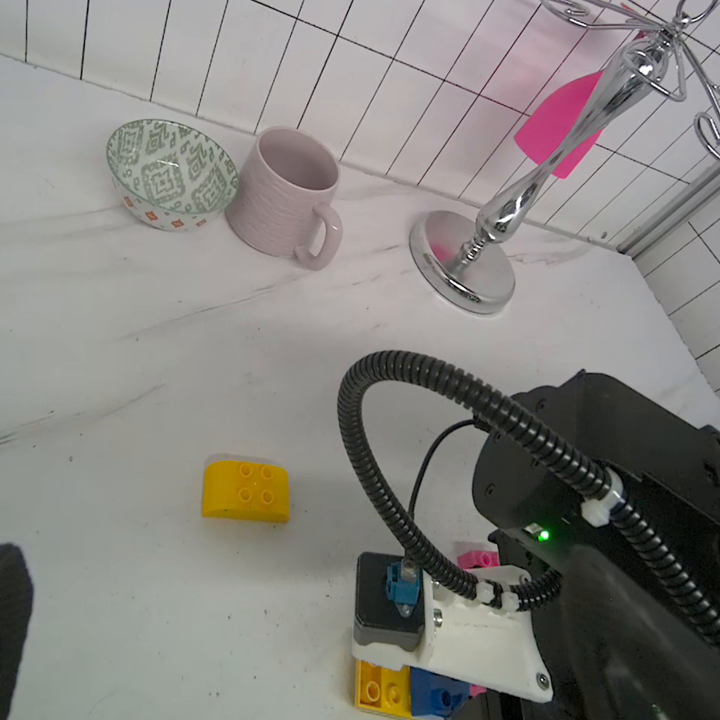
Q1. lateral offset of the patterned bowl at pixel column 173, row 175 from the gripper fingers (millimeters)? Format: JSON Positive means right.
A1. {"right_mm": -120}

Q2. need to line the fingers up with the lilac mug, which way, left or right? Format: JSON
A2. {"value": "left"}

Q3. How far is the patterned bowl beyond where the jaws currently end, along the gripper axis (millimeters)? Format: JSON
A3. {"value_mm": 411}

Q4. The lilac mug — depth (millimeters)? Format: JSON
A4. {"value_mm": 468}

